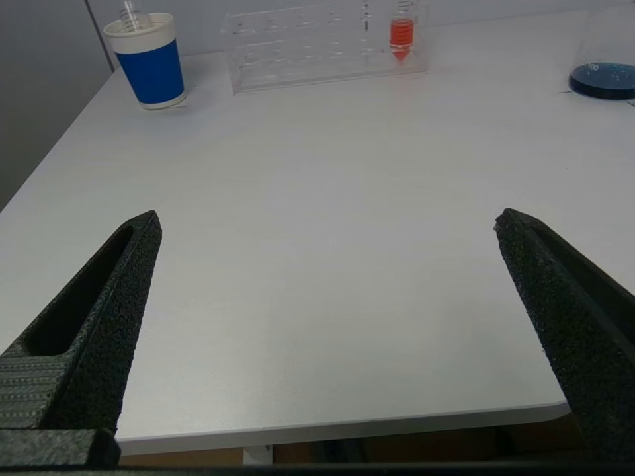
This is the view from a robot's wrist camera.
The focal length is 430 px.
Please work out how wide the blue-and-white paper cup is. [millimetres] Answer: 65
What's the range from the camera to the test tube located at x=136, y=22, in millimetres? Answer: 504
